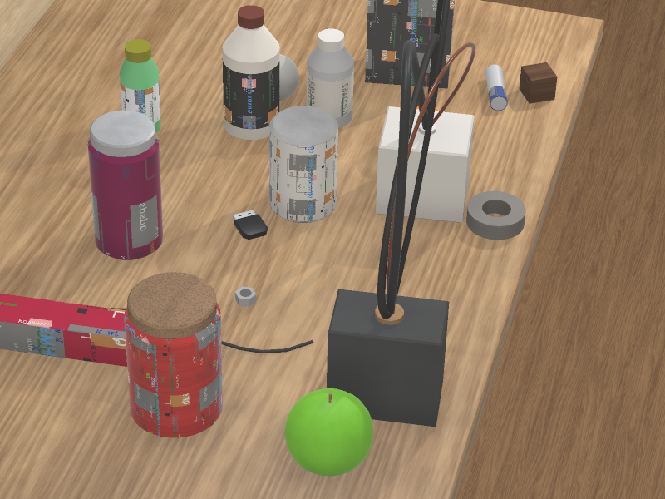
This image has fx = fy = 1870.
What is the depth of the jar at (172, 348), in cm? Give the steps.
Physical span ~ 15.8 cm
Endpoints: (171, 272), (175, 437)
Span in pixels = sqrt((175 - 171)**2 + (437 - 272)**2) = 165 px
Depth = focal length * physical span / span in pixels = 1870 * 15.8 / 165 = 179.1 cm
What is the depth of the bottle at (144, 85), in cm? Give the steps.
Physical span ~ 4.3 cm
Endpoints: (121, 87), (159, 85)
Span in pixels = sqrt((159 - 121)**2 + (87 - 85)**2) = 38 px
Depth = focal length * physical span / span in pixels = 1870 * 4.3 / 38 = 211.6 cm
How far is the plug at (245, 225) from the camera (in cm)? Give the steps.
Physical span ~ 3.0 cm
Endpoints: (236, 228), (262, 221)
Span in pixels = sqrt((262 - 236)**2 + (228 - 221)**2) = 27 px
Depth = focal length * physical span / span in pixels = 1870 * 3.0 / 27 = 207.8 cm
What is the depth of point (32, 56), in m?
2.300
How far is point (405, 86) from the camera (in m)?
1.636
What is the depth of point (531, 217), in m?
2.063
